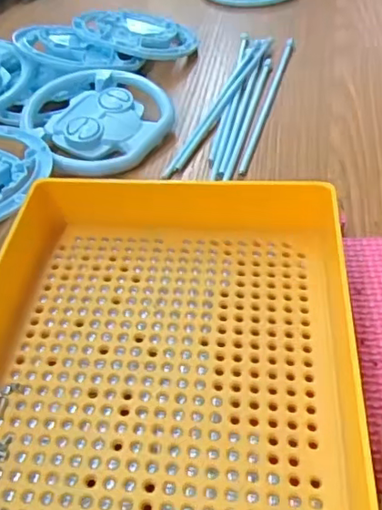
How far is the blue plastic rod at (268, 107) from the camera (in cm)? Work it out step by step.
Edge pixels: (292, 40), (239, 177)
Physical size ≈ 10.8 cm
Size in pixels = √((292 − 239)² + (177 − 40)²) = 147 px
Focal length ≈ 570 px
Distance from the camera = focal length × physical size ÷ size in pixels = 570 × 10.8 ÷ 147 = 41.9 cm
